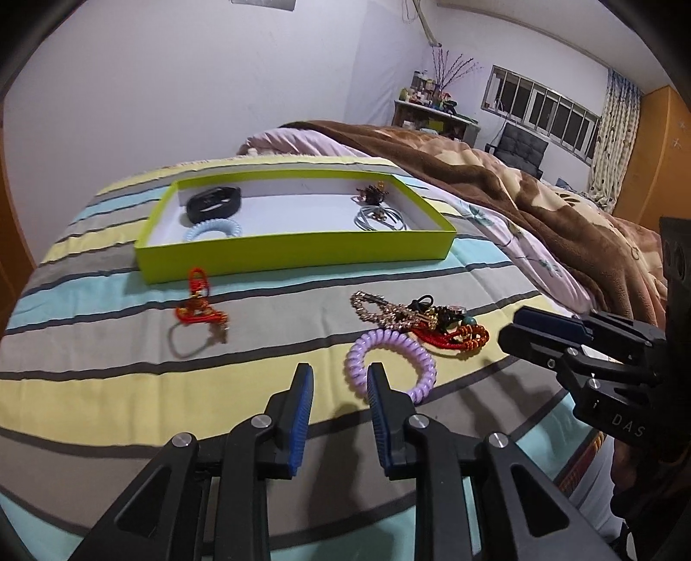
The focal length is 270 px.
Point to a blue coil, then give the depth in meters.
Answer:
(212, 225), 0.224 meters

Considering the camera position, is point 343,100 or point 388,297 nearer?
point 388,297

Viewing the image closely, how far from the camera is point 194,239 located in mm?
213

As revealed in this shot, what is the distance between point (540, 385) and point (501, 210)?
531 millimetres

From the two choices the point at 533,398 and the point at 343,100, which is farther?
the point at 343,100

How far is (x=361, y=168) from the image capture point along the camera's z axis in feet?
1.38

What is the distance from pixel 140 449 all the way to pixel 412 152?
0.83 metres

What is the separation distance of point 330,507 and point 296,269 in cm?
16.6

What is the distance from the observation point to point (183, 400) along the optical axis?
4.64 inches

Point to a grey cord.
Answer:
(380,218)

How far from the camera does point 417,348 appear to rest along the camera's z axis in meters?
0.16

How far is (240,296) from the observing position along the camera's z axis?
7.03 inches

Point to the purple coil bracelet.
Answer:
(391, 365)

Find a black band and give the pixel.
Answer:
(213, 202)

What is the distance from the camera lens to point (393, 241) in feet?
0.71

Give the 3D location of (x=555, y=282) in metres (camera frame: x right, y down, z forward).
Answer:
(0.458, -0.042, 0.437)

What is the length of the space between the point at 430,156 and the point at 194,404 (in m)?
0.81

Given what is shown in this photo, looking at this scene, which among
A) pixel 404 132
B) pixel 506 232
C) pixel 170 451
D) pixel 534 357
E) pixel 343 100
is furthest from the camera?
pixel 343 100

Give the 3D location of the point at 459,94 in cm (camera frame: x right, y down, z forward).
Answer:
(113.7, -201.4, 180.5)

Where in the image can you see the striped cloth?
[107,380]

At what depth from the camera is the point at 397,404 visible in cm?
8.8

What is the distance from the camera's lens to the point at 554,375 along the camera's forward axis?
0.541ft
